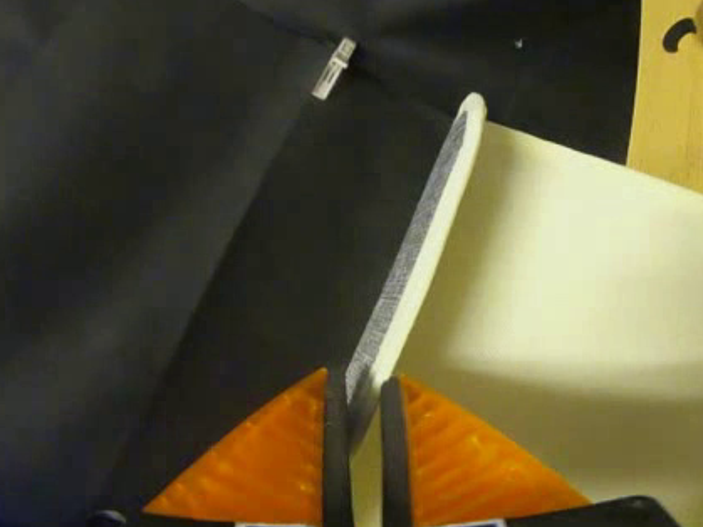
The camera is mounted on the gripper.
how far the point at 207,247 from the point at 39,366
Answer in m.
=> 0.308 m
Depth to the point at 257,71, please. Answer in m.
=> 0.740 m
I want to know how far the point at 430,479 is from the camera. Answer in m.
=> 0.102 m
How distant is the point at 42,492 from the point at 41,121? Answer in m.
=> 0.611 m
